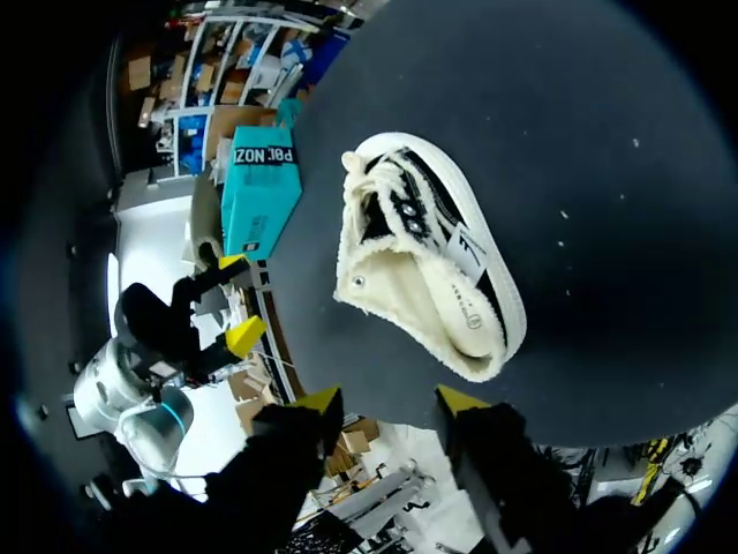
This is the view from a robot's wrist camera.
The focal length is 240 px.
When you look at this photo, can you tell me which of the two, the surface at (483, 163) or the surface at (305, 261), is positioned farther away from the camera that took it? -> The surface at (305, 261) is further away.
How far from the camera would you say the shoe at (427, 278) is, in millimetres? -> Looks like 222 mm.
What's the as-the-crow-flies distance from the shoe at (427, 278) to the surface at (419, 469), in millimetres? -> About 1952 mm apart.
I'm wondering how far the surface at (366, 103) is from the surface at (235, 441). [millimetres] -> 3421 mm
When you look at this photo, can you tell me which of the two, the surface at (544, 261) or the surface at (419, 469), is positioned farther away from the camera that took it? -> That's the surface at (419, 469).
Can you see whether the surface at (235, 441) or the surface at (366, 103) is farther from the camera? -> The surface at (235, 441).
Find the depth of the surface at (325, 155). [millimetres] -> The depth is 373 mm.
